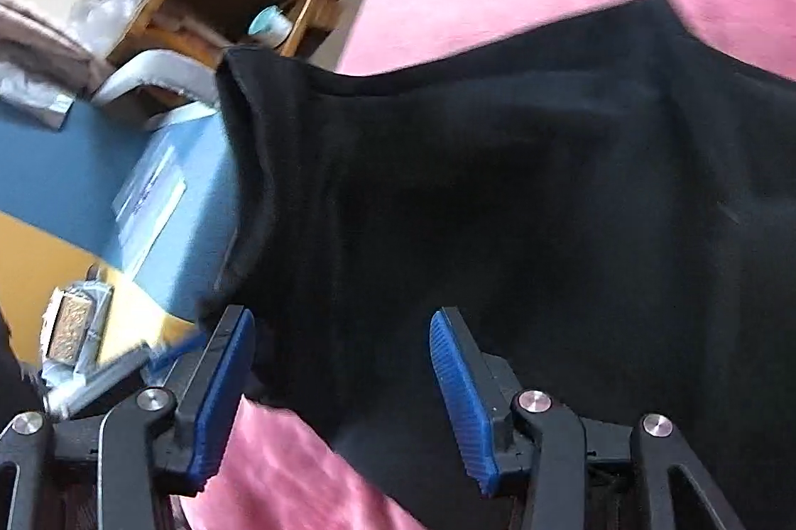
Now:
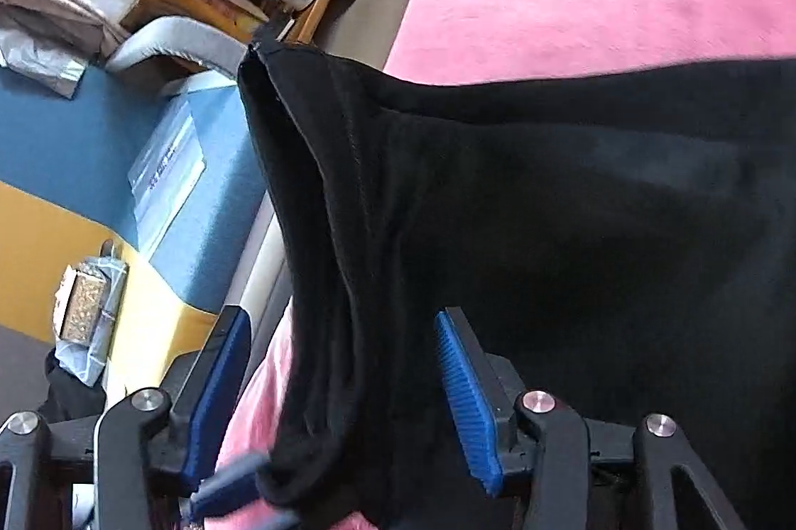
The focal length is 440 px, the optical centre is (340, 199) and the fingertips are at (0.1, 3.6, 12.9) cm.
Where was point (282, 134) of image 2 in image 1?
[244, 119]
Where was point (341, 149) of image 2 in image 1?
[285, 128]
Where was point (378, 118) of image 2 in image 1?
[319, 99]
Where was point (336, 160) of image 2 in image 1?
[281, 137]
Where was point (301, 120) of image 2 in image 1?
[257, 105]
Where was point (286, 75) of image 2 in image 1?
[246, 67]
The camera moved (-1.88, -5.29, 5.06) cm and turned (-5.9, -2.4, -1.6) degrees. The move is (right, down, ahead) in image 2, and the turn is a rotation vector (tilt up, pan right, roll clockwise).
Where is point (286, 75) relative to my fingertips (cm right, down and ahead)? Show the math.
Match in image 1: (246, 67)
Lens distortion: too large to triangulate
Depth ≈ 18.3 cm
Right of the camera ≈ -2.3 cm
Down from the camera ≈ -5.3 cm
Offset = (right, down, depth) - fingertips = (-2.3, -5.3, 18.3) - (0.1, 3.6, 12.9) = (-2.4, -8.9, 5.4) cm
If I closed now, would that point be between the fingertips? no
